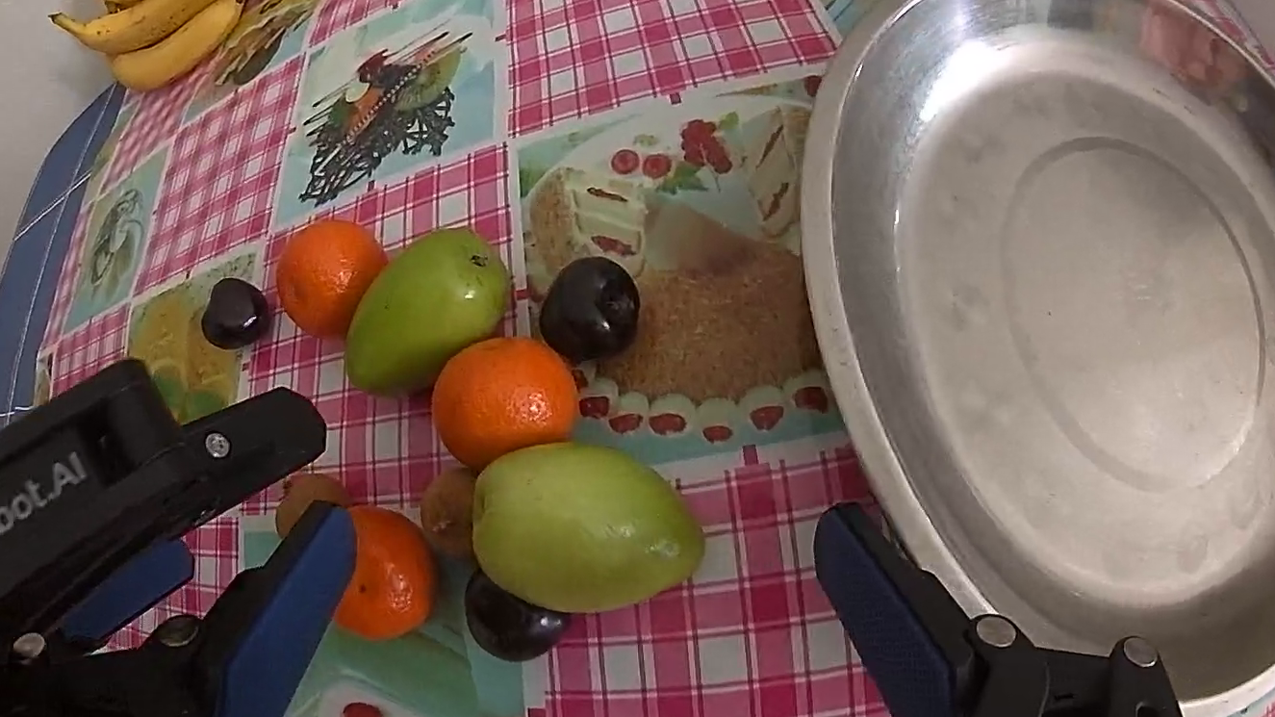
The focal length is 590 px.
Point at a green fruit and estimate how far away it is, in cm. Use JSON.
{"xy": [574, 526], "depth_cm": 11.7}
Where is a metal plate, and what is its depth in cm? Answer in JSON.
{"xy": [1077, 249], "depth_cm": 12.9}
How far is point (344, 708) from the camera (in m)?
0.16
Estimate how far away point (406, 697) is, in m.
0.15
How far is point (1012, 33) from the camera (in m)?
0.14
